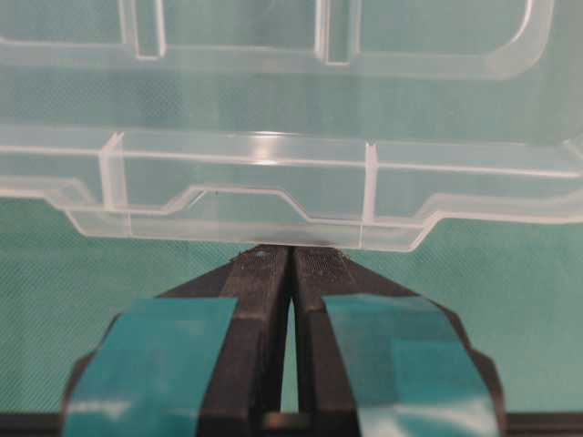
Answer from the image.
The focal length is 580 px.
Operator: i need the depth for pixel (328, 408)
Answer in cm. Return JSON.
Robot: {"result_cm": 6.5}
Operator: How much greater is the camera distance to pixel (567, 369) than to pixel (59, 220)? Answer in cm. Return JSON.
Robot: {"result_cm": 4.5}
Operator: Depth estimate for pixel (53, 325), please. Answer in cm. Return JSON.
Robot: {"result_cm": 21.4}
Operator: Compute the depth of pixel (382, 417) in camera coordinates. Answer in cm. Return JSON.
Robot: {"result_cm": 6.3}
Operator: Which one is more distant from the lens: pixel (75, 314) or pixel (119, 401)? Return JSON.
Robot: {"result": "pixel (75, 314)"}
